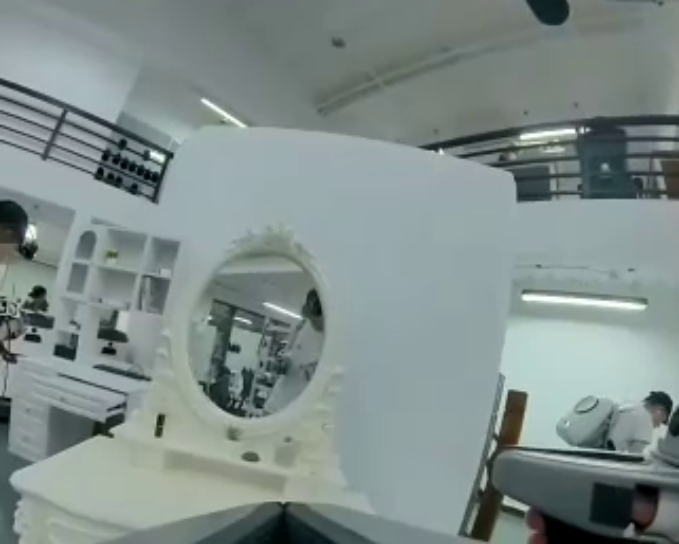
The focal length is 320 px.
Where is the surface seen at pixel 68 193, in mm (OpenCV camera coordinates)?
(-3108, -1094, 3036)

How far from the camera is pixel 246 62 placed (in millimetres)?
4847

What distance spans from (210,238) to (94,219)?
218.9 cm

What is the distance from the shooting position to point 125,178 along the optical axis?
3.838 m

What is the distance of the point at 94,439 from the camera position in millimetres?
773

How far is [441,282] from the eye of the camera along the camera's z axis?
119.6 cm

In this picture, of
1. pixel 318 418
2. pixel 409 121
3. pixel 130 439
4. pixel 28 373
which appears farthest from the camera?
pixel 409 121

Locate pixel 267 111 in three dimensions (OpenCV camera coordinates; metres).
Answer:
(-1.191, -2.895, 5.503)

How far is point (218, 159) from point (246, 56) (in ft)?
10.341

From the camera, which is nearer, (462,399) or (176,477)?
(176,477)

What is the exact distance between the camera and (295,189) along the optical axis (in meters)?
1.936

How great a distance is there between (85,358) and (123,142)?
3190 millimetres

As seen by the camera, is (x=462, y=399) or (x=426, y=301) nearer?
(x=462, y=399)

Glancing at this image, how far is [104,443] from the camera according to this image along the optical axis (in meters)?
0.771

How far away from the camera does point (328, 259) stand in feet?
4.970

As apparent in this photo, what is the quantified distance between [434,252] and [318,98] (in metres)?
5.628

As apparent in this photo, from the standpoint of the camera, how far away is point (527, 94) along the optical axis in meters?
4.839
